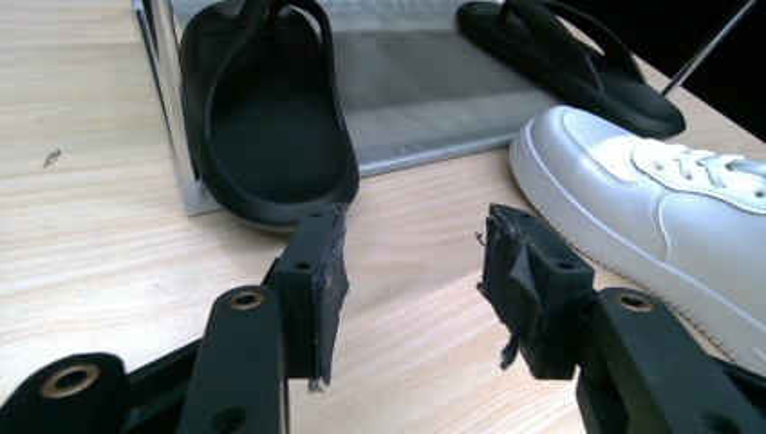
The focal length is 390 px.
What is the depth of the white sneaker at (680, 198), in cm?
23.4
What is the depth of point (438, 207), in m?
0.28
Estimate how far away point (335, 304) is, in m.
0.09
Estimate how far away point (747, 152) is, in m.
0.44
